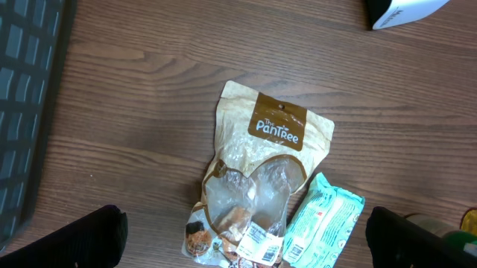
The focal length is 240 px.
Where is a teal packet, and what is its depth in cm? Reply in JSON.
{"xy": [320, 227], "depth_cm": 30.3}
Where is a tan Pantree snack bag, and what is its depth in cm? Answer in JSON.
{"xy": [273, 136], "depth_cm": 28.5}
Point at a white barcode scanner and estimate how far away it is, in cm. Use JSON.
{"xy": [391, 12], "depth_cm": 28.7}
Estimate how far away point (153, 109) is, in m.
0.306
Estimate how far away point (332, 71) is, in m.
0.326
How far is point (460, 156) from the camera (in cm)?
34.5
